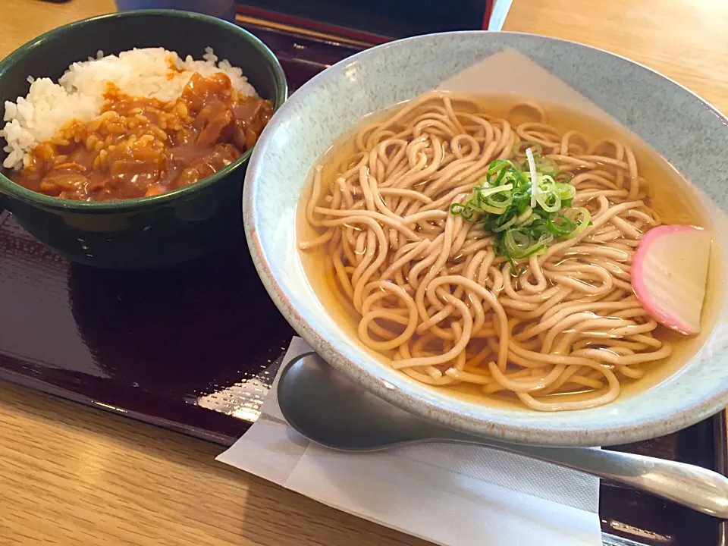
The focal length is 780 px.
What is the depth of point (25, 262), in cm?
32.6
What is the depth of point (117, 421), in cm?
28.3
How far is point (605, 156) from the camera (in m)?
0.33
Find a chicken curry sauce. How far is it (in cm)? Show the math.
Pixel: (148, 143)
Edges: (16, 182), (271, 107)
Apparent size = √((271 − 16)² + (182 − 107)²) = 266 px
Physical size ≈ 10.7 cm
Depth = focal length × physical size / apparent size = 780 × 10.7 / 266 = 31.4 cm
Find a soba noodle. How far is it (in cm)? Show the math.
Pixel: (463, 266)
Edges: (318, 166), (663, 357)
Apparent size = √((663 − 318)² + (357 − 166)²) = 394 px
Physical size ≈ 15.2 cm
Depth = focal length × physical size / apparent size = 780 × 15.2 / 394 = 30.1 cm
